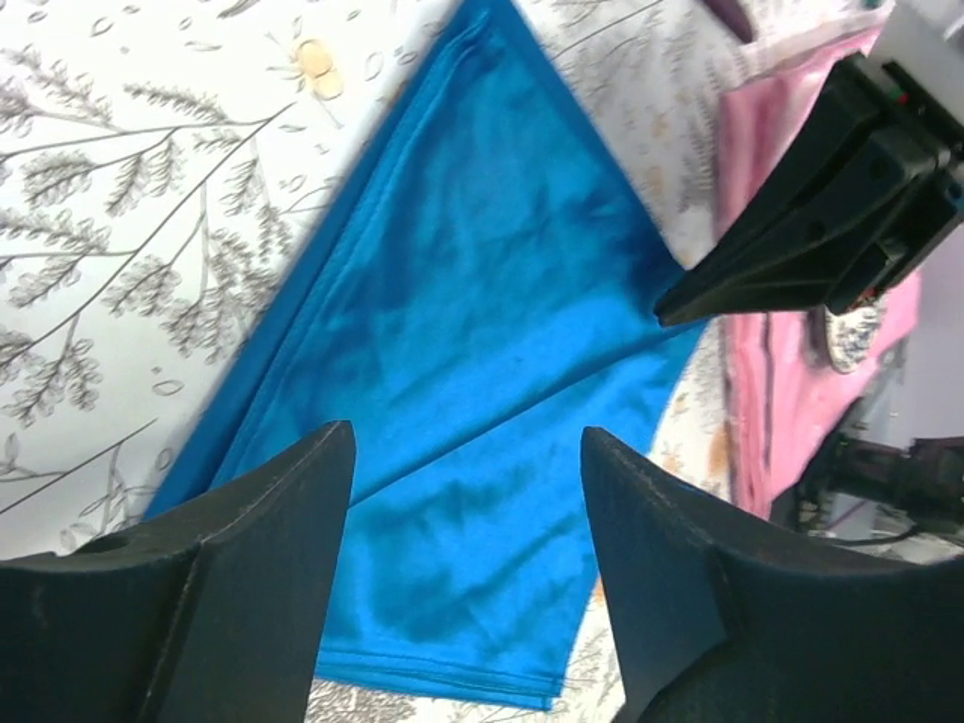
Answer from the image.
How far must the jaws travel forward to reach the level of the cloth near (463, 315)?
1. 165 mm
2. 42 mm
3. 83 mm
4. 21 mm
3
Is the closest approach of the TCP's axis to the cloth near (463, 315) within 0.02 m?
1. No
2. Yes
1
